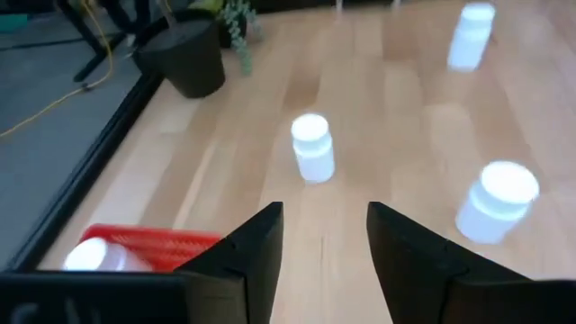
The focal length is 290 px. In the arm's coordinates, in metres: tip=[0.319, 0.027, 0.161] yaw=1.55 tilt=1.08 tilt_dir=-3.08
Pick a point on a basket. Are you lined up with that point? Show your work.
Basket: pixel (166, 247)
Spot straight below the gripper: (336, 323)
Gap right in the image: about -0.140 m
Gap up in the image: about 0.056 m
Image right, in the arm's axes = (cos(yaw), sin(yaw)) = (cos(1.55), sin(1.55)) = (0.021, 1.000)
Image up, in the arm's axes = (-sin(yaw), cos(yaw)) = (-1.000, 0.021)
Move = gap right * image right + gap up * image up = -0.140 * (0.021, 1.000) + 0.056 * (-1.000, 0.021) = (-0.059, -0.139) m
Goal = tip + move = (0.319, 0.027) + (-0.059, -0.139) = (0.260, -0.112) m
Length of the move = sqrt((-0.059)^2 + (-0.139)^2) = 0.151 m
Lined up (within 0.02 m)? 0.151 >= 0.02, so no
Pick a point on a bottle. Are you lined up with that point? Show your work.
Bottle: pixel (310, 133)
Spot straight below the gripper: (336, 323)
Gap right in the image: about -0.006 m
Gap up in the image: about 0.142 m
Image right, in the arm's axes = (cos(yaw), sin(yaw)) = (cos(1.55), sin(1.55)) = (0.021, 1.000)
Image up, in the arm's axes = (-sin(yaw), cos(yaw)) = (-1.000, 0.021)
Move = gap right * image right + gap up * image up = -0.006 * (0.021, 1.000) + 0.142 * (-1.000, 0.021) = (-0.142, -0.003) m
Goal = tip + move = (0.319, 0.027) + (-0.142, -0.003) = (0.177, 0.024) m
Length of the move = sqrt((-0.142)^2 + (-0.003)^2) = 0.142 m
Lined up (within 0.02 m)? 0.142 >= 0.02, so no
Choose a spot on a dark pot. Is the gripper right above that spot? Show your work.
Dark pot: pixel (184, 58)
Spot straight below the gripper: (336, 323)
Gap right in the image: about -0.167 m
Gap up in the image: about 0.310 m
Image right, in the arm's axes = (cos(yaw), sin(yaw)) = (cos(1.55), sin(1.55)) = (0.021, 1.000)
Image up, in the arm's axes = (-sin(yaw), cos(yaw)) = (-1.000, 0.021)
Move = gap right * image right + gap up * image up = -0.167 * (0.021, 1.000) + 0.310 * (-1.000, 0.021) = (-0.314, -0.160) m
Goal = tip + move = (0.319, 0.027) + (-0.314, -0.160) = (0.005, -0.133) m
Length of the move = sqrt((-0.314)^2 + (-0.160)^2) = 0.352 m
Lined up (within 0.02 m)? 0.352 >= 0.02, so no
